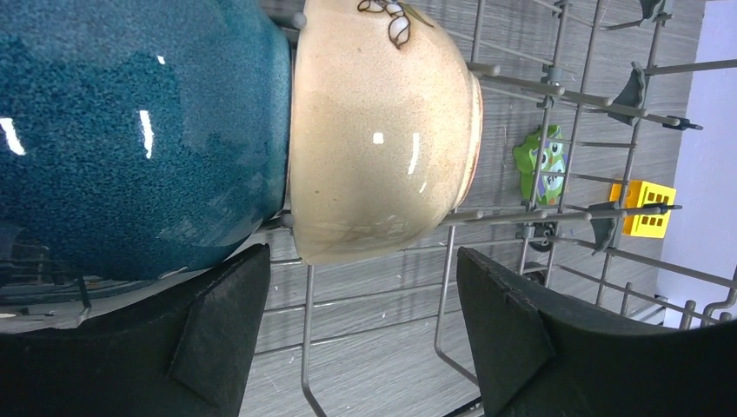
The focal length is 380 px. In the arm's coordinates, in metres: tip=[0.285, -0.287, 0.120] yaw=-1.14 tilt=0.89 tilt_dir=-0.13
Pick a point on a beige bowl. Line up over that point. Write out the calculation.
Beige bowl: at (383, 130)
Where the gripper would land: (362, 255)
Error right in the image ≈ -0.007 m (measured in the arm's xy plane; from this camera angle, the point appears right of the landing spot)
Error up in the image ≈ 0.047 m
Image right, in the arm's axes = (cos(yaw), sin(yaw)) = (cos(-1.14), sin(-1.14)) = (0.418, -0.909)
Image up, in the arm's axes = (-sin(yaw), cos(yaw)) = (0.909, 0.418)
Move = error right × image right + error up × image up = -0.007 × (0.418, -0.909) + 0.047 × (0.909, 0.418) = (0.040, 0.026) m
Goal = tip + move = (0.285, -0.287) + (0.040, 0.026) = (0.325, -0.261) m
Distance to move = √(0.040² + 0.026²) = 0.048 m
Lined up before the move (within 0.02 m)? 0.048 ≥ 0.02, so no
